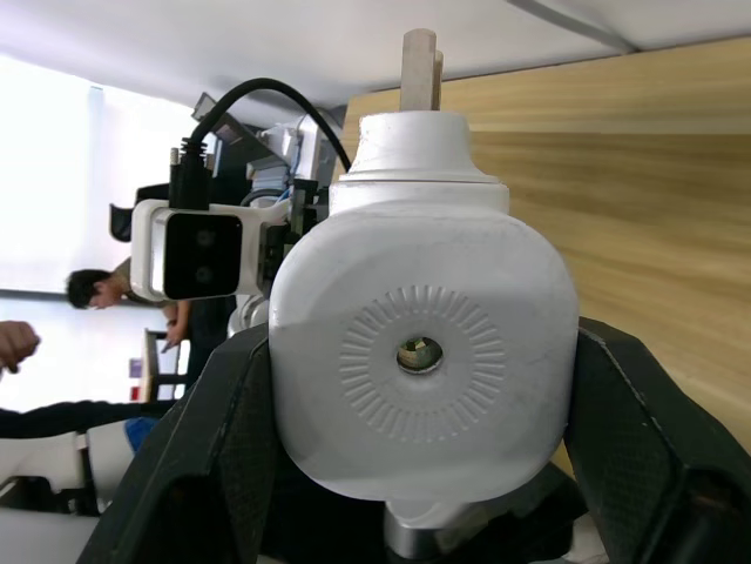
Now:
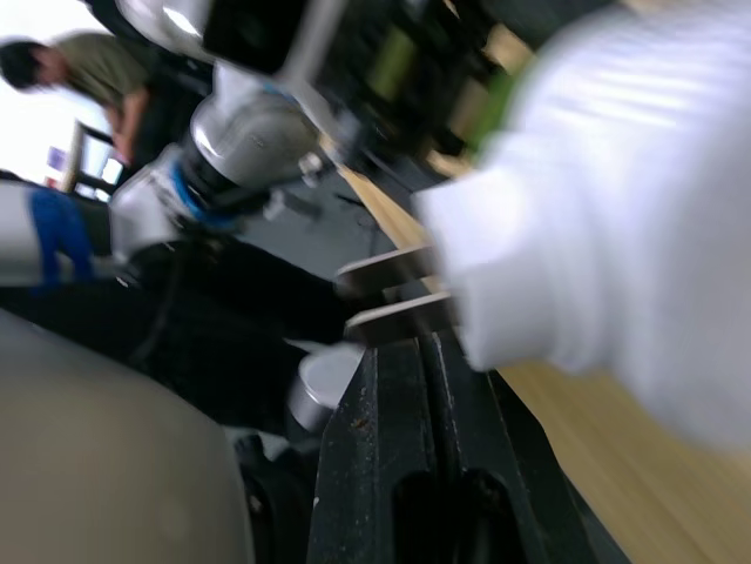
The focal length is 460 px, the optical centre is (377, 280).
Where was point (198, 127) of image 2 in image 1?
[228, 327]
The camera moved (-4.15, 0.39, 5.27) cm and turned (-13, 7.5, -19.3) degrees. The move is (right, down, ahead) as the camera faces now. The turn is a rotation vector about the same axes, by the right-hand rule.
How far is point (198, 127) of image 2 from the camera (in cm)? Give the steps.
Match in image 1: (228, 327)
Lens distortion: small
With the camera's turn undone = (228, 327) rotated by (13, -7.5, 19.3) degrees = (166, 157)
Shift in x = 166 - 198 = -32 px
Pixels from centre = 166 - 377 = -211 px
Depth = (focal length · move right - pixels from centre · move ahead) / shift = (460 · (-4.15) - (-211) · 5.27) / (-32) = (-1909 - (-1111.97)) / (-32) = -797.03 / (-32) = 24.9 cm
